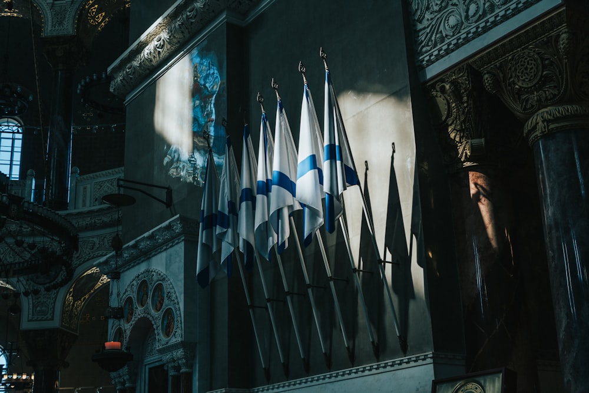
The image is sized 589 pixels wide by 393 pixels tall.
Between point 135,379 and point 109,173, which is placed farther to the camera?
point 109,173

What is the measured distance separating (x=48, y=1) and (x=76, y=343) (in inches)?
378

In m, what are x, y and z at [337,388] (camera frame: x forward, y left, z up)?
(7.20, -0.42, -1.87)

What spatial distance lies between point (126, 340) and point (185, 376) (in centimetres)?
171

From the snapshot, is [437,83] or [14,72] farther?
[14,72]

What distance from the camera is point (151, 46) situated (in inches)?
441

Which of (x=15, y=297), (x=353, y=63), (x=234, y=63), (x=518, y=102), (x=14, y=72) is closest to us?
(x=518, y=102)

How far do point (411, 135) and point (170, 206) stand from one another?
4379mm

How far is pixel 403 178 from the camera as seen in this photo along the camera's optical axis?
6.98 metres

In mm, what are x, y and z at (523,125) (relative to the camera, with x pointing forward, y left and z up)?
(7133, -2210, 683)

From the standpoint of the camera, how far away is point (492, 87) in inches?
260

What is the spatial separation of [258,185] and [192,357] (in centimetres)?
240

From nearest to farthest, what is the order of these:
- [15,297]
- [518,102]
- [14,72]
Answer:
1. [518,102]
2. [15,297]
3. [14,72]

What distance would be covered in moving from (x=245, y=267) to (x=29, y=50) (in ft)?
53.2

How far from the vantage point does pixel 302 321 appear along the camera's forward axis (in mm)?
7984

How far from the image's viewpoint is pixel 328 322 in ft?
24.9

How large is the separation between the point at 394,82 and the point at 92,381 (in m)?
16.6

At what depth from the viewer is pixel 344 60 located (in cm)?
802

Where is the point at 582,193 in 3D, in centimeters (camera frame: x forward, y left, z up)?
(582, -227, 2)

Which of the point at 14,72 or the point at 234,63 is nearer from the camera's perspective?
the point at 234,63

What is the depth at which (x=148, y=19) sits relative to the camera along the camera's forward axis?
11.8 m

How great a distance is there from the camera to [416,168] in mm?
6879

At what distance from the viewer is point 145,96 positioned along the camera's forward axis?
11758mm
